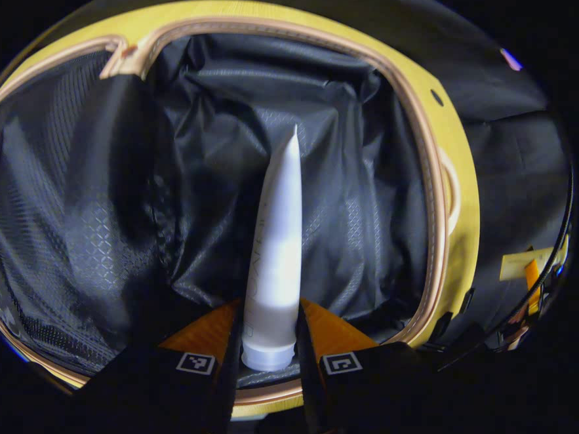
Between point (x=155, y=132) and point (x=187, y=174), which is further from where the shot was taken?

Point (x=187, y=174) is further away.

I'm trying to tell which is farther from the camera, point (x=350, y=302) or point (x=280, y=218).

Point (x=350, y=302) is further away.

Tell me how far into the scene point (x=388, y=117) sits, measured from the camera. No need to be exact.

About 16cm from the camera.

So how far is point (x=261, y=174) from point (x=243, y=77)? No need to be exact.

That's roughly 10cm.

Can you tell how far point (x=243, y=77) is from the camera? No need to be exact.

Looks like 13cm.

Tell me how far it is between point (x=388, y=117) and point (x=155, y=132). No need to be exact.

Estimated: 20cm.

